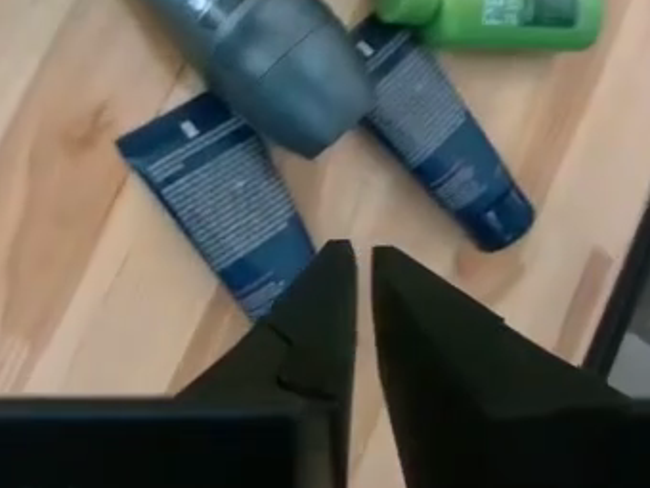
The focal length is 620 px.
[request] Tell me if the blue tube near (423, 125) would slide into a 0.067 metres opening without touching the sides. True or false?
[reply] True
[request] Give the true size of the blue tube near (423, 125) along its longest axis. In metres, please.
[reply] 0.101 metres
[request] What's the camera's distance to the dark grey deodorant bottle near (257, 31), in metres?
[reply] 0.179 metres
